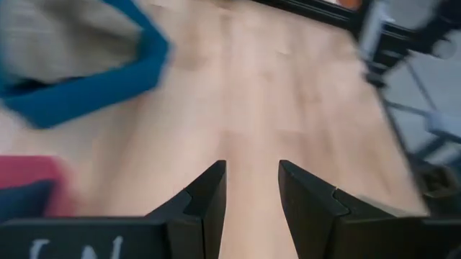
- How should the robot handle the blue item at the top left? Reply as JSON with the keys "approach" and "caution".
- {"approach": "Open the jaws, line them up with one blue edge and close gently", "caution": "The view is blurry, so move slowly and avoid disturbing the pale contents"}
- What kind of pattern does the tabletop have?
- Pale wood grain
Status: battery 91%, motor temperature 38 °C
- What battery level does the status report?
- The battery level is 91%.
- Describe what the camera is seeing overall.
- Two black gripper fingers reach in from the bottom over a light wooden table, and the view is quite blurry. Something blue with pale grey contents sits at the top left, and something pinkish red and dark blue is at the lower left. Dark frame parts run along the top and right side.
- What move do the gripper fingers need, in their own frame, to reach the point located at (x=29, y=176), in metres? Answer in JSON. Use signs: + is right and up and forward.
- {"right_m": -0.191, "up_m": -0.052, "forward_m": 0.082}
